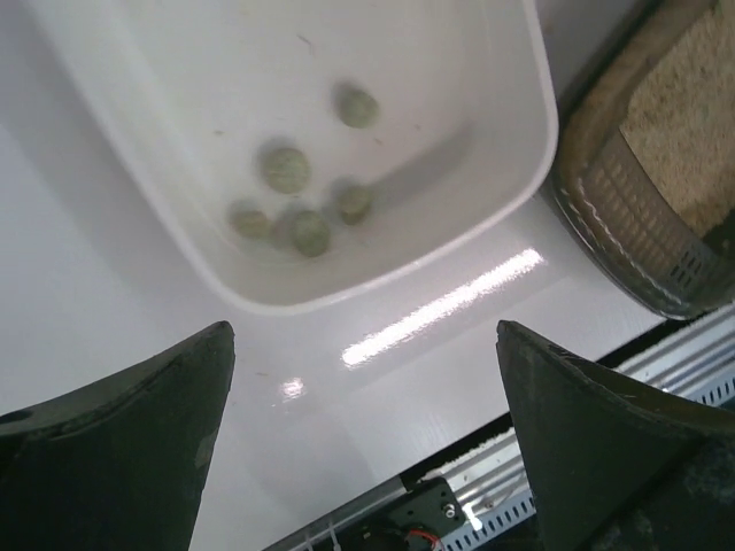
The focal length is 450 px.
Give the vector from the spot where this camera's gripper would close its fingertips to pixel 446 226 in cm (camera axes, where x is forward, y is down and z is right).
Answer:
(19.9, -5.7, 6.1)

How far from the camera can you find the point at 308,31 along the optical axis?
335 mm

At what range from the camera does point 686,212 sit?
0.45 metres

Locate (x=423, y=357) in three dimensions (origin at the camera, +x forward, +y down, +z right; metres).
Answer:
(0.438, 0.079, 0.051)

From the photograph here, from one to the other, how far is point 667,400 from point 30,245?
40.7 cm

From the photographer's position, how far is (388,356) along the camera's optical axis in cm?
43.0

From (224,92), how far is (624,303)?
439mm

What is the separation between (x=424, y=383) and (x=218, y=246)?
238 millimetres

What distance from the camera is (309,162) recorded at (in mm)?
362

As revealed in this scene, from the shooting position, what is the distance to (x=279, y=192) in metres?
0.36

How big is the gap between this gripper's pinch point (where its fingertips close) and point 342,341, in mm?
270

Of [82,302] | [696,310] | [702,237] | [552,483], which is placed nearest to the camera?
[552,483]

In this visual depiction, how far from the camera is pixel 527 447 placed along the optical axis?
4.80 inches

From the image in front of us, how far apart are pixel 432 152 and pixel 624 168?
152 mm

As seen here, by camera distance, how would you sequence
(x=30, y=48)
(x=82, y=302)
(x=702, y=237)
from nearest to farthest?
(x=30, y=48) → (x=82, y=302) → (x=702, y=237)

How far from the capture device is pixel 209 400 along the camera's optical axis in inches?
4.93

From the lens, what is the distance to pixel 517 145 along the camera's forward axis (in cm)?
35.0

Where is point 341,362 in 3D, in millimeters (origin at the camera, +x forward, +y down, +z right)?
(421, 81, -28)

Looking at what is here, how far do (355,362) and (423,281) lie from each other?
0.10 metres

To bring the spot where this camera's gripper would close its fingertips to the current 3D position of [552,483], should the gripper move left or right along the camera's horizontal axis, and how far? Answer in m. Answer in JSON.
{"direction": "right", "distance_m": 0.045}

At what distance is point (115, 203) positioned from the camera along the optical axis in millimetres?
341

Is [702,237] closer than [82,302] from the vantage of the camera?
No

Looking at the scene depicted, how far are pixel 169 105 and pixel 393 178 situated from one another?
182mm

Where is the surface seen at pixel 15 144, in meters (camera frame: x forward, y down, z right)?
(0.317, -0.095, -0.255)

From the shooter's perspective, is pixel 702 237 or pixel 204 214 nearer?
pixel 204 214

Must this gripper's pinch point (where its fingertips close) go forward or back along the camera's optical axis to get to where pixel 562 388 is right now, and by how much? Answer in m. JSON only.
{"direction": "back", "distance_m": 0.050}

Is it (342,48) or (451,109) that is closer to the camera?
(342,48)
